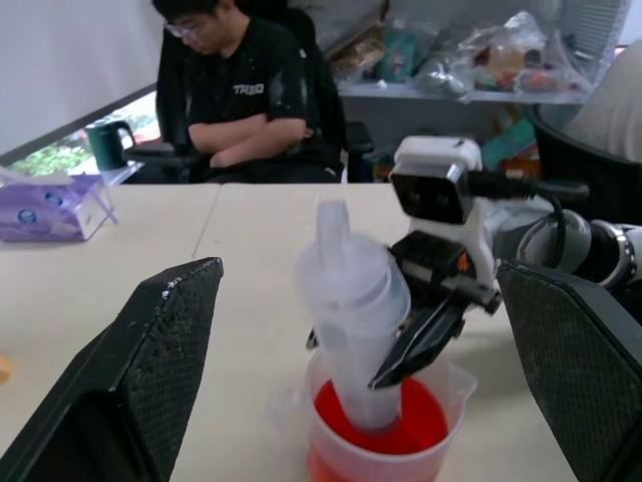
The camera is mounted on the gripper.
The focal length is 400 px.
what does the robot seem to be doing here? drawing up or transferring red liquid
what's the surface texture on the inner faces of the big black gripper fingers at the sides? They have a fine, grid-like bumpy texture.
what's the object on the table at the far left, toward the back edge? a purple and white tissue pack
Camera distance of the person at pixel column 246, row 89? Roughly 104.8 centimetres
